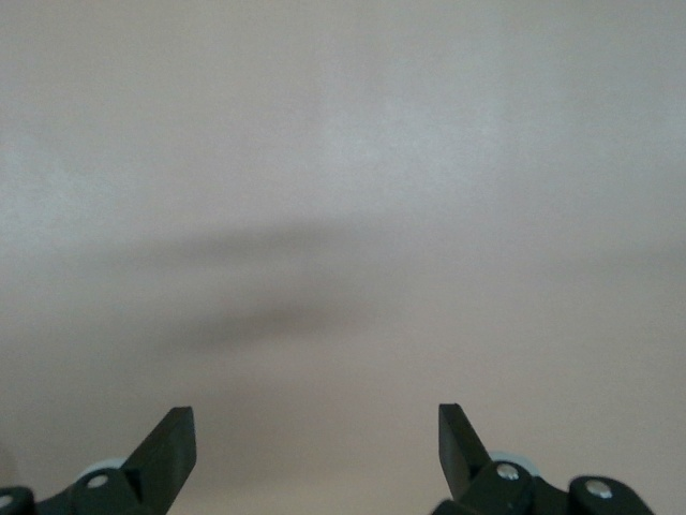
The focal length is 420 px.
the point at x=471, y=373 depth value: 501 mm
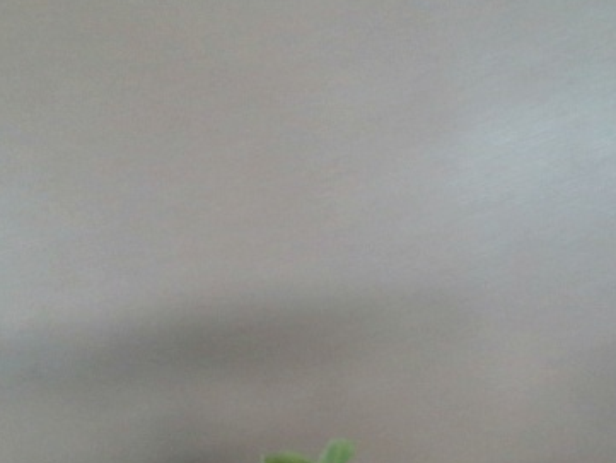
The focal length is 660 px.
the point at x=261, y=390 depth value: 281 mm
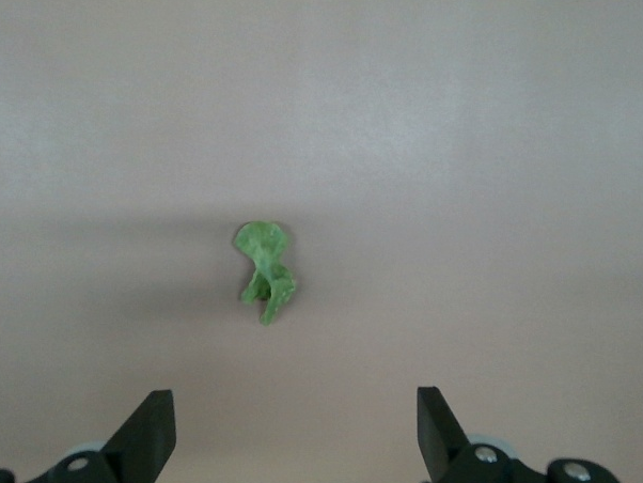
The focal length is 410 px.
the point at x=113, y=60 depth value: 488 mm
